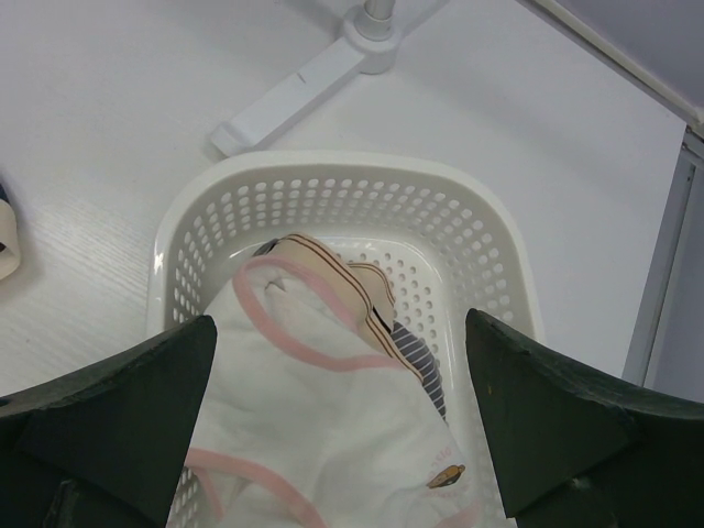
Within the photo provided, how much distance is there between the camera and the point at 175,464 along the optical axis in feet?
0.38

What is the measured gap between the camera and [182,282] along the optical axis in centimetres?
25.9

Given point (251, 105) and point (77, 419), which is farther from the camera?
point (251, 105)

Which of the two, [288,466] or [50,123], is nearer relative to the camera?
[288,466]

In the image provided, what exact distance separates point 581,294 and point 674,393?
0.14 metres

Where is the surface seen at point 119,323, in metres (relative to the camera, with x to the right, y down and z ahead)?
(-0.163, 0.039, 0.299)

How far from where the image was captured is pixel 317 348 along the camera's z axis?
0.23m

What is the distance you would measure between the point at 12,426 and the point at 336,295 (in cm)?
19.1

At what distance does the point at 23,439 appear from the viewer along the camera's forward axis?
0.06 meters

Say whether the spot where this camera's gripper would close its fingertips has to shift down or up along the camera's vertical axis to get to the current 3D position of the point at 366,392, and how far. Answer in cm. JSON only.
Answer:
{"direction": "down", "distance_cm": 4.7}

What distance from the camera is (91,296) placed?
0.978 ft

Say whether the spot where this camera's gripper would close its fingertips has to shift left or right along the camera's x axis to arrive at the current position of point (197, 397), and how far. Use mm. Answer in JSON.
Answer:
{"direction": "left", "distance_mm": 43}

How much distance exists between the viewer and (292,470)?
21.6 centimetres

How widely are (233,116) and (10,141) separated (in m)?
0.16

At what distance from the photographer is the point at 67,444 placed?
0.07 m

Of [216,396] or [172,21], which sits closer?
[216,396]

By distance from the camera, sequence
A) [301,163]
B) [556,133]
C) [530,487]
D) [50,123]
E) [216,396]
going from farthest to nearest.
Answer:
[556,133]
[50,123]
[301,163]
[216,396]
[530,487]

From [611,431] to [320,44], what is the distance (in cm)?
41.5

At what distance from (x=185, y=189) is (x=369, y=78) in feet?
0.77

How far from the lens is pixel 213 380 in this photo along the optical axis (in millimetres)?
215

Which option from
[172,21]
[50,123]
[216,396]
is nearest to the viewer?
[216,396]

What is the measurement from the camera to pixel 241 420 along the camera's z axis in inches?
8.41

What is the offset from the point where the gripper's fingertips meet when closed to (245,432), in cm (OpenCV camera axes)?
(-4.8, 6.3, 6.4)

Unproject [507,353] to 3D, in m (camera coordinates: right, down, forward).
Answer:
(0.038, 0.021, 0.107)

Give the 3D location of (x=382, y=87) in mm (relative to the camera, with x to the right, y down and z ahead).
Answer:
(26, -169, 408)

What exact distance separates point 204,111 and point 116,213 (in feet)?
0.36

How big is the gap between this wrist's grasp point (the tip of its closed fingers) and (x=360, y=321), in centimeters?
11.5
